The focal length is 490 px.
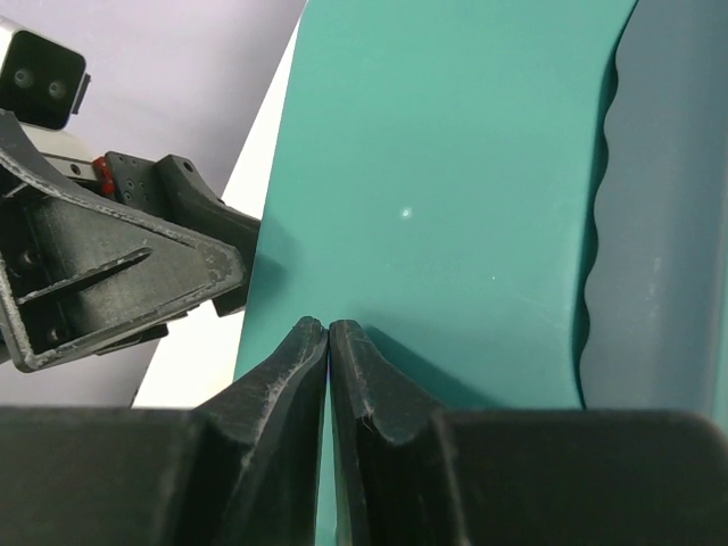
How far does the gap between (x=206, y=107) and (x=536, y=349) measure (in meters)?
0.48

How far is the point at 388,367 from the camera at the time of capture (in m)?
0.10

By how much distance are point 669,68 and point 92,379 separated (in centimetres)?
64.3

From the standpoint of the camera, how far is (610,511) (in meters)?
0.03

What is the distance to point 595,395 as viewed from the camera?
12.5 cm

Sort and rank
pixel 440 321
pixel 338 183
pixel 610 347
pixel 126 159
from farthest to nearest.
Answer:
pixel 126 159 > pixel 338 183 > pixel 440 321 > pixel 610 347

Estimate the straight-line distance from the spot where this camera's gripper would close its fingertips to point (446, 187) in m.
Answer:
0.06

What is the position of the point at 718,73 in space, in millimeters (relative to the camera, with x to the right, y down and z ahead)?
(82, -46, 117)

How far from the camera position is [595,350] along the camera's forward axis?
0.13m

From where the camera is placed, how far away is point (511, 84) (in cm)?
14.6

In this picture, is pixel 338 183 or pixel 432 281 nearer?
pixel 432 281

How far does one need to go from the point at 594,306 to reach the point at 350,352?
2.55 inches

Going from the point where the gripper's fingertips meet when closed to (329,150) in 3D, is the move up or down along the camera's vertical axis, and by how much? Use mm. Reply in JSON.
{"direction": "up", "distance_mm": 62}

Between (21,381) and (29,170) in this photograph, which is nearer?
(29,170)

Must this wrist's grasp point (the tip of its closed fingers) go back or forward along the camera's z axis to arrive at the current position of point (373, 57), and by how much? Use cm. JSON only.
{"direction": "forward", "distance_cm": 2.6}

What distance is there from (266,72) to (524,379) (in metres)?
0.50

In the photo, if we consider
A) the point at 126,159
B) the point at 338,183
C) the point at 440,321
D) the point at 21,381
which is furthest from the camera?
the point at 21,381

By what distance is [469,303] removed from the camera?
0.14 metres

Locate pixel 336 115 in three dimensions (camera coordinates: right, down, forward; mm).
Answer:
(-10, -58, 180)

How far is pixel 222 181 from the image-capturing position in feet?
1.85

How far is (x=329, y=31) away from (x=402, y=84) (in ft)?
0.15

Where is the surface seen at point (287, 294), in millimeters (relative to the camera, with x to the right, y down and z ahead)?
(-28, 8, 177)

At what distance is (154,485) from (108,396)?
2.204 feet

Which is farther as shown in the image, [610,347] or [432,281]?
[432,281]

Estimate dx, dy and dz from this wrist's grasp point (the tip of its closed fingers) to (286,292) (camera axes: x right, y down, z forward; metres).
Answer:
(-0.018, -0.010, 0.028)

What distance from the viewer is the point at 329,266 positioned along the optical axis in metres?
0.17

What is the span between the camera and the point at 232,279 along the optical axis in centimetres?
15.7
